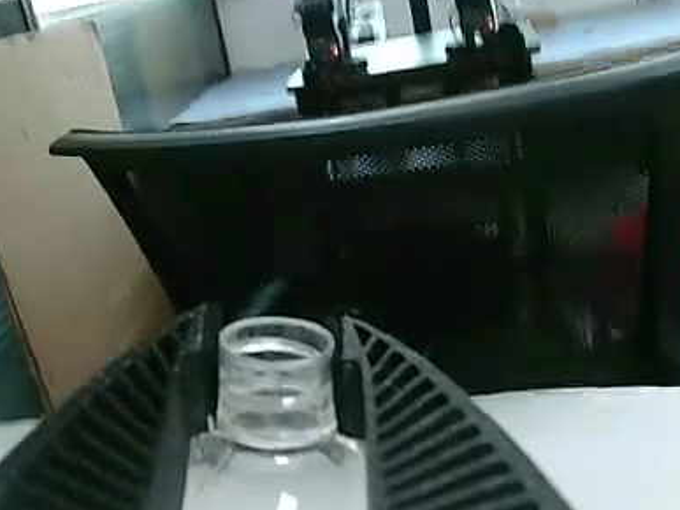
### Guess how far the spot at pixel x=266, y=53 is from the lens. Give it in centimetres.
about 203.4 centimetres

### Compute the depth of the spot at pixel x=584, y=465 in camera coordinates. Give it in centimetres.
about 46.2 centimetres

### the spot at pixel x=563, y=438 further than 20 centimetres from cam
yes

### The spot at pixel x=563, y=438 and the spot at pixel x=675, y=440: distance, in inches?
about 2.4 inches

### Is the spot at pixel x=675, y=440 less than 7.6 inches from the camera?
no

